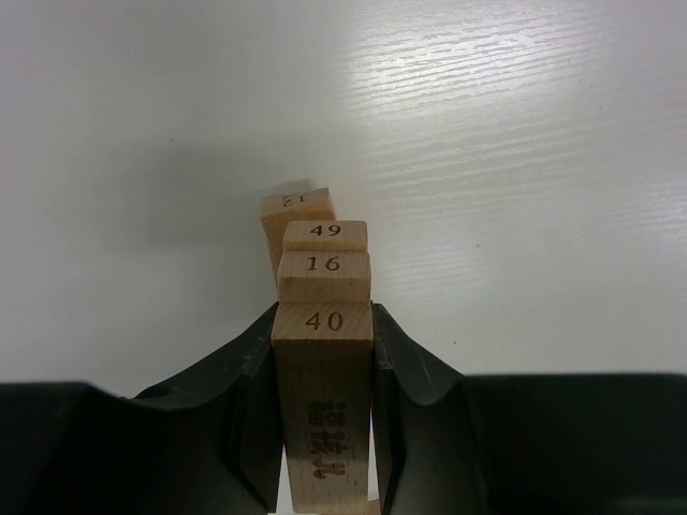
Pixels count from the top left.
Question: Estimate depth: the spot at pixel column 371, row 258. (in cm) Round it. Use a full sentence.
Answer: In camera coordinates, the spot at pixel column 371, row 258 has a depth of 18 centimeters.

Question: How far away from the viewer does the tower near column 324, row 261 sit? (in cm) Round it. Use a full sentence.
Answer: The depth of the tower near column 324, row 261 is 12 centimeters.

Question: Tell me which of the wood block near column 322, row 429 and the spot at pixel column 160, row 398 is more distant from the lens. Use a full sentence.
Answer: Of the wood block near column 322, row 429 and the spot at pixel column 160, row 398, the one farther from the camera is the wood block near column 322, row 429.

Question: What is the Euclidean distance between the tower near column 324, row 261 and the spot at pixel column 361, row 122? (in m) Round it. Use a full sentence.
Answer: Measured point to point, the tower near column 324, row 261 and the spot at pixel column 361, row 122 are 0.06 meters apart.

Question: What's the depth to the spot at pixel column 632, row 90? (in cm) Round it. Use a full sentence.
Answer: The spot at pixel column 632, row 90 sits 16 centimeters from the camera.

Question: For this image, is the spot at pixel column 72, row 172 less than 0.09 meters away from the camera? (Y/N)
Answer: N

